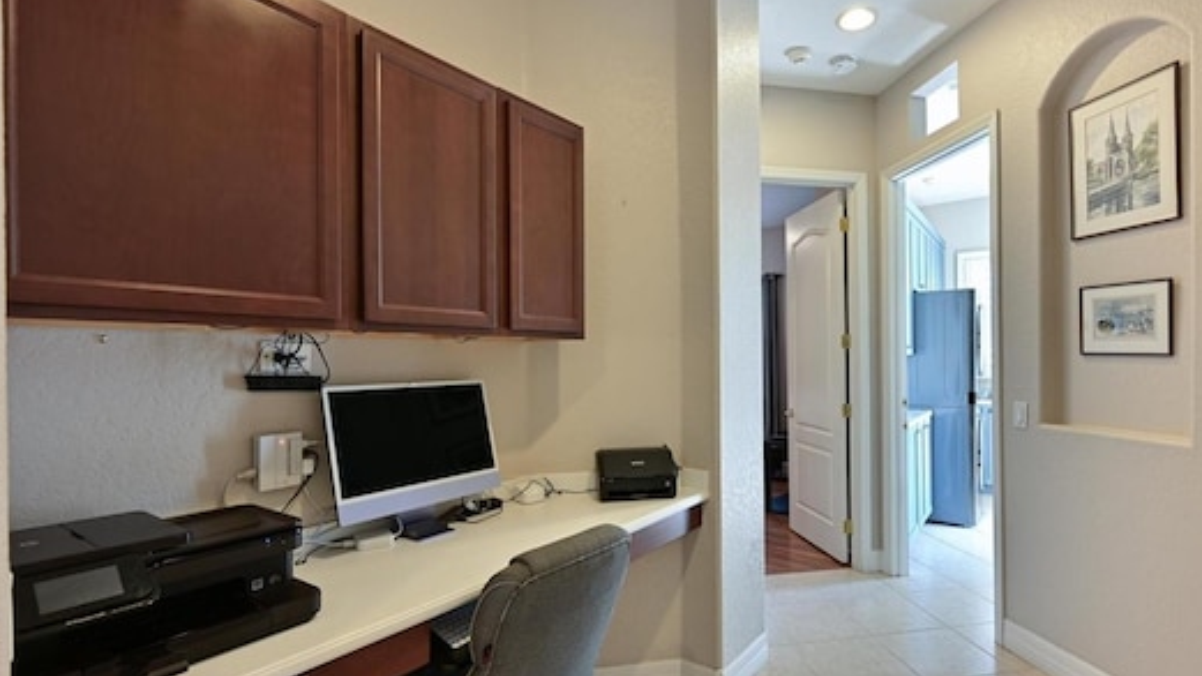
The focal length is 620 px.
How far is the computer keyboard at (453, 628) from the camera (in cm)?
150.1
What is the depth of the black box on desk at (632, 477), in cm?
228.1
